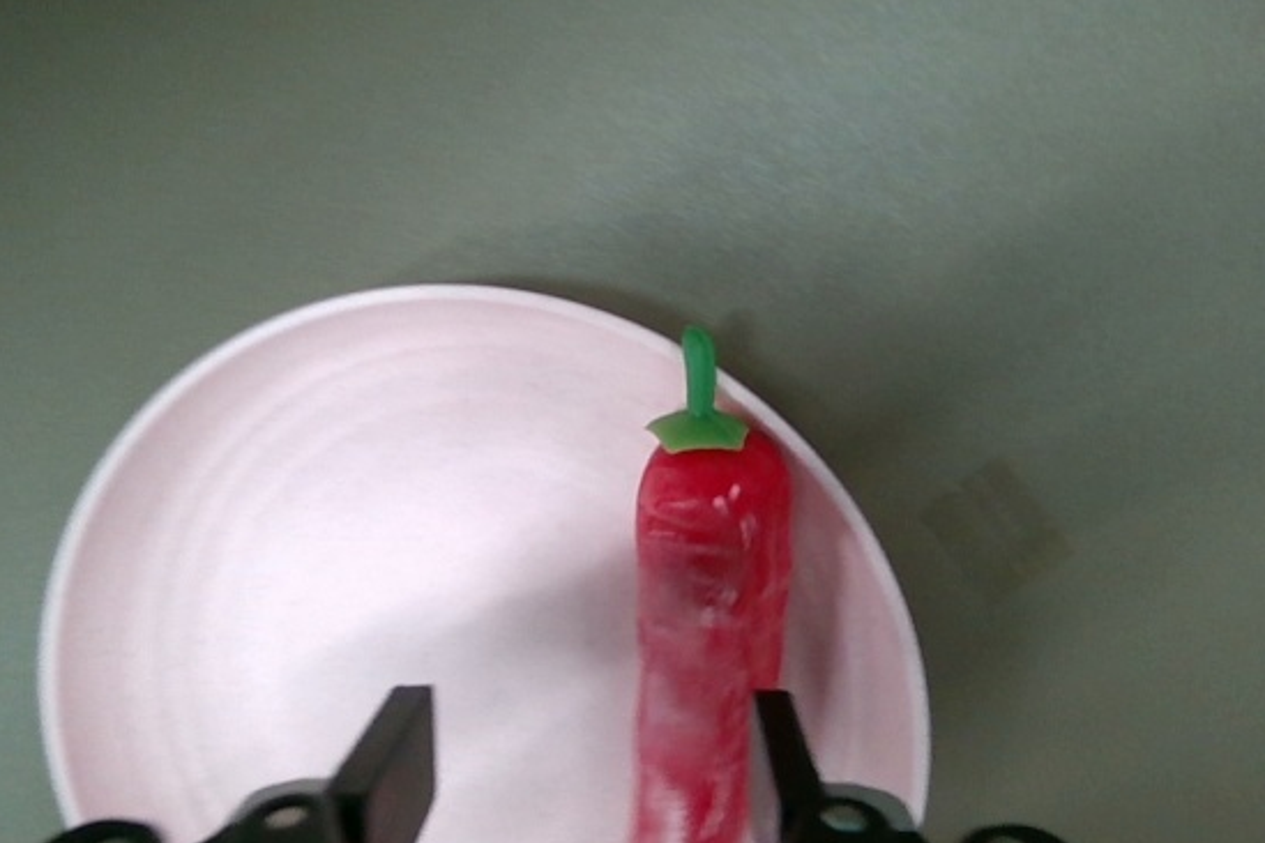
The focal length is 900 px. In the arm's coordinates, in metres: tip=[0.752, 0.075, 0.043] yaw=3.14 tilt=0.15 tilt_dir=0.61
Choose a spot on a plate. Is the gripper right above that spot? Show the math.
Plate: pixel (376, 498)
Where the gripper would land: (627, 627)
Offset right in the image ≈ -0.058 m
Offset up in the image ≈ 0.030 m
Image right, in the arm's axes = (cos(yaw), sin(yaw)) = (cos(3.14), sin(3.14)) = (-1.000, 0.002)
Image up, in the arm's axes = (-sin(yaw), cos(yaw)) = (-0.002, -1.000)
Move = offset right * image right + offset up * image up = -0.058 * (-1.000, 0.002) + 0.030 * (-0.002, -1.000) = (0.058, -0.030) m
New position = tip + move = (0.752, 0.075) + (0.058, -0.030) = (0.810, 0.045) m
Length of the move = sqrt(0.058^2 + (-0.030)^2) = 0.065 m
Lined up (within 0.02 m)? 0.065 >= 0.02, so no
